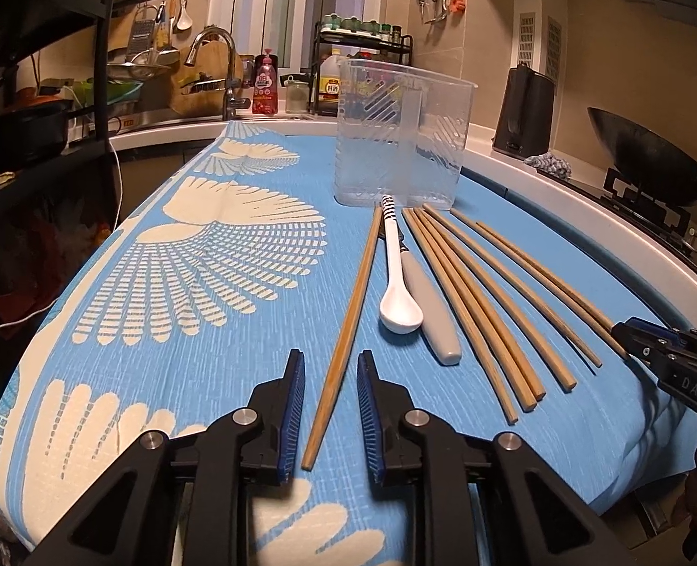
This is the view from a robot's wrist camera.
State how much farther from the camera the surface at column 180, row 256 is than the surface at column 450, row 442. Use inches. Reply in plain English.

I'd say 4.9 inches.

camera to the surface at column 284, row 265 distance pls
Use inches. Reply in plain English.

That's 8.0 inches.

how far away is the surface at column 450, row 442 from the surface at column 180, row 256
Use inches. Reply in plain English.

Close to 7.7 inches.

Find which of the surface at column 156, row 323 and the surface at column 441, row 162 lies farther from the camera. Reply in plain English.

It would be the surface at column 441, row 162.

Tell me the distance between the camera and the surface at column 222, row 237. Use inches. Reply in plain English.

It's about 8.7 inches away.

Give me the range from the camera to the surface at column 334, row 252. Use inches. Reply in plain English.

It's 8.9 inches away.

